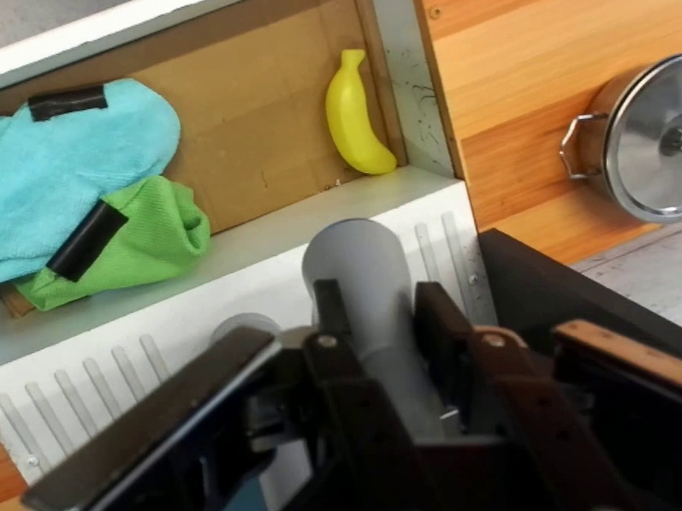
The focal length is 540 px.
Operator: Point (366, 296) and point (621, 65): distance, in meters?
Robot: Straight line: 0.269 m.
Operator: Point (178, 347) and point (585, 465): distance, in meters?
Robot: Straight line: 0.281 m.
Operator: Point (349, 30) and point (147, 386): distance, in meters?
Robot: Straight line: 0.274 m.
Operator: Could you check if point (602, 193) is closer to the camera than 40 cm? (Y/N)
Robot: Y
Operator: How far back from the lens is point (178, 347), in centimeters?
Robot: About 32.8 cm.
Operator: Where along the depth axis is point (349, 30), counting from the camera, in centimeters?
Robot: It's roughly 37.9 cm from the lens.
